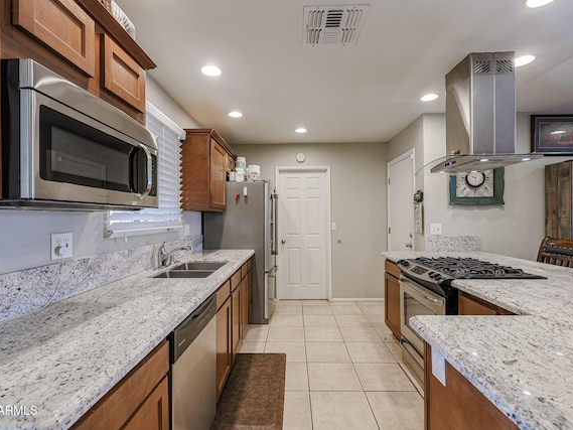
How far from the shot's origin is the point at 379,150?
4158 millimetres

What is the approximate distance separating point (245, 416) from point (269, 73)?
2490 mm

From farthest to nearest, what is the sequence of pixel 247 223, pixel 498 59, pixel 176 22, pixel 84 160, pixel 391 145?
pixel 391 145 → pixel 247 223 → pixel 498 59 → pixel 176 22 → pixel 84 160

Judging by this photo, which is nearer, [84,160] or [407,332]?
[84,160]

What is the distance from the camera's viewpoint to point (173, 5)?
57.6 inches

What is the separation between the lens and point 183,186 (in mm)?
2710

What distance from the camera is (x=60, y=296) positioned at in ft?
4.22

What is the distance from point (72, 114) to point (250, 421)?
1932mm

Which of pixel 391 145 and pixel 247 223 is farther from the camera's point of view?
pixel 391 145

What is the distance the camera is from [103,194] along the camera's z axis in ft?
3.29

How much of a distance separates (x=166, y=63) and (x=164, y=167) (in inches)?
32.8

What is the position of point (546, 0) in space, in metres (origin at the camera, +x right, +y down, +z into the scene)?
(1.36, -1.13, 1.42)

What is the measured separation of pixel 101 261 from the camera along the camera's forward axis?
5.17 feet

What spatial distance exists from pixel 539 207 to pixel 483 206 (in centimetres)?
62

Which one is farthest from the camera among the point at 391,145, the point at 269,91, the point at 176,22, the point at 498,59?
the point at 391,145

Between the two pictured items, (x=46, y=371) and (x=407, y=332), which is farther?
(x=407, y=332)

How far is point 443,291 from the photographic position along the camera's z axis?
68.0 inches

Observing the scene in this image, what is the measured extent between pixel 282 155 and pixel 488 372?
3798mm

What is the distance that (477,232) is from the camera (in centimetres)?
293

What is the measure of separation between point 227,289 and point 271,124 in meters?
2.14

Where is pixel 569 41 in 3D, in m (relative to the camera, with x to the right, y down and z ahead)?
(1.86, -1.14, 1.78)

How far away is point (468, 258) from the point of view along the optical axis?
240 cm

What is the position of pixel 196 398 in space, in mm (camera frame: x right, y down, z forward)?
(-452, 922, 1367)
